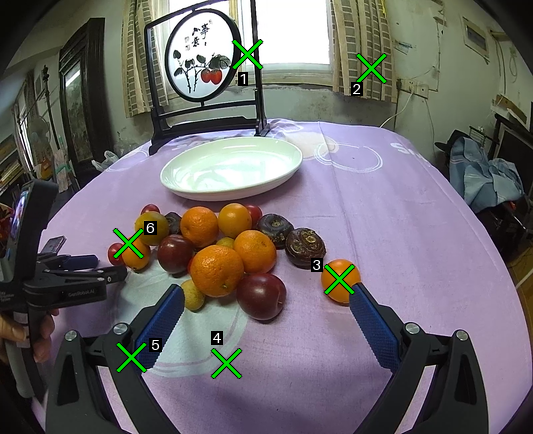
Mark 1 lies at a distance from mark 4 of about one hundred thirty-two centimetres.
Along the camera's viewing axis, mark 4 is thirteen centimetres out.
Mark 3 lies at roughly sixteen centimetres from the camera.
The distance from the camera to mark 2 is sixty-five centimetres.
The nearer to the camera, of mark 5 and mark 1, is mark 5.
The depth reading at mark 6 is twenty centimetres.
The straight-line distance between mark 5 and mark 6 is eighteen centimetres.
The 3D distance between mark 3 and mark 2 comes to one hundred two centimetres.
